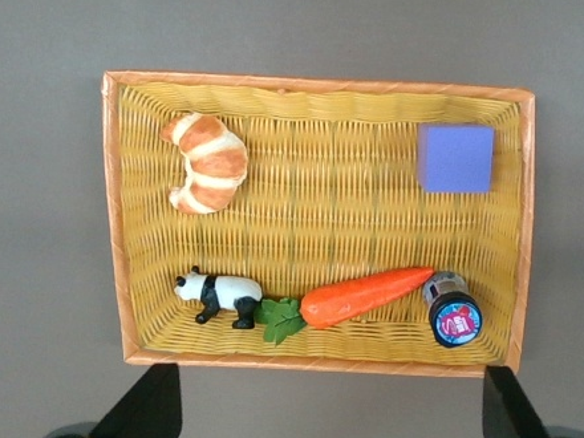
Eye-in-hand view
For the fingers to point right at the orange basket at (320,84), the wrist-cam view says move up.
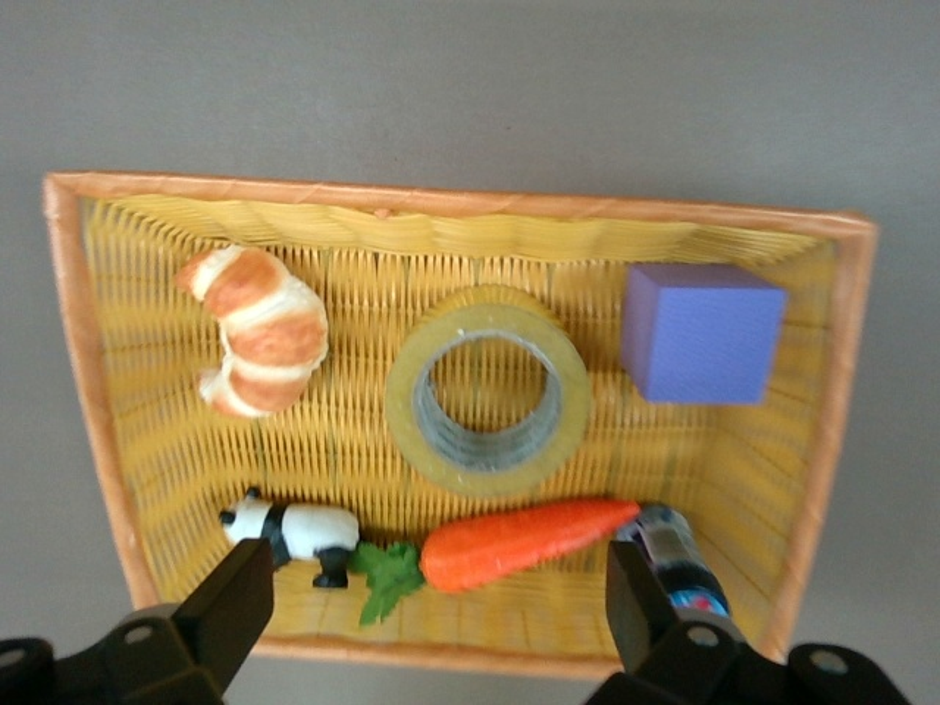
For the fingers to point right at the tape at (489,389), the wrist-cam view says move up.
